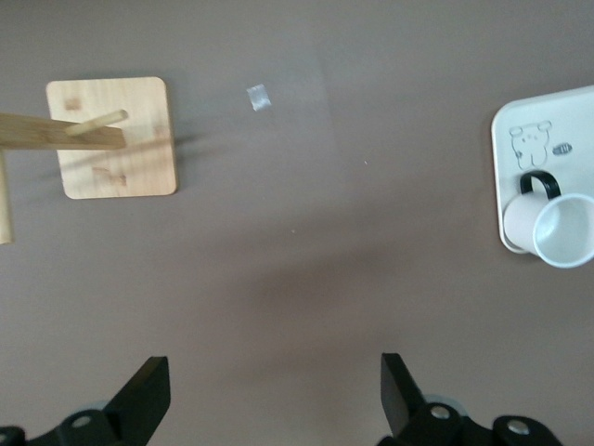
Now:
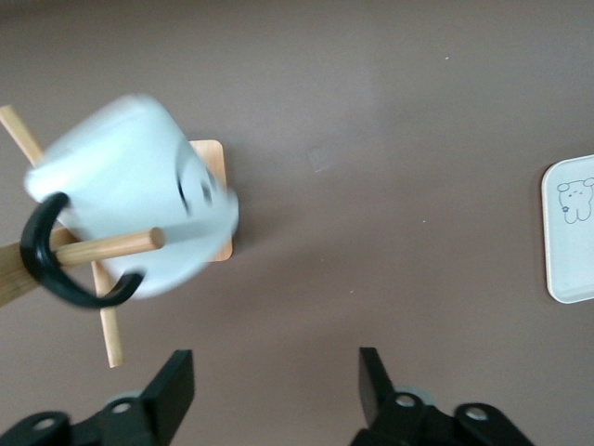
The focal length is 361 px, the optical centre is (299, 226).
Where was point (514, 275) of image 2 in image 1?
[463, 222]
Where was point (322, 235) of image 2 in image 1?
[262, 173]
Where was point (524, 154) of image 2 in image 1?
[473, 95]
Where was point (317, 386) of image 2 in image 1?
[261, 324]
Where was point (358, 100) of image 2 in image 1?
[297, 37]
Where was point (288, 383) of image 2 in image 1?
[232, 319]
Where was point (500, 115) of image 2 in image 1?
[446, 53]
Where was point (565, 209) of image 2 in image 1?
[518, 154]
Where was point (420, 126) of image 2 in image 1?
[361, 64]
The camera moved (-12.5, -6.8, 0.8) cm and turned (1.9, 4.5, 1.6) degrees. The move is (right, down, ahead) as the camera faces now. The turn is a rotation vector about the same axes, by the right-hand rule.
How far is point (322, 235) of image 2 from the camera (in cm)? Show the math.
Match in image 1: (262, 173)
Lens distortion: small
With the camera's turn undone = (262, 173) rotated by (-1.9, -4.5, -1.6) degrees = (232, 186)
Parallax in x = 232 - 322 = -90 px
Pixels from centre = 232 - 299 = -67 px
Depth = (focal length * move right - pixels from centre * move ahead) / parallax = (361 * (-12.5) - (-67) * 0.8) / (-90) = (-4512.5 - (-53.6)) / (-90) = -4458.9 / (-90) = 49.5 cm
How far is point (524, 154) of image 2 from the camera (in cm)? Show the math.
Match in image 1: (473, 95)
Lens distortion: small
With the camera's turn undone = (473, 95) rotated by (-1.9, -4.5, -1.6) degrees = (434, 108)
Parallax in x = 434 - 524 = -90 px
Pixels from centre = 434 - 299 = 135 px
Depth = (focal length * move right - pixels from centre * move ahead) / parallax = (361 * (-12.5) - 135 * 0.8) / (-90) = (-4512.5 - 108) / (-90) = -4620.5 / (-90) = 51.3 cm
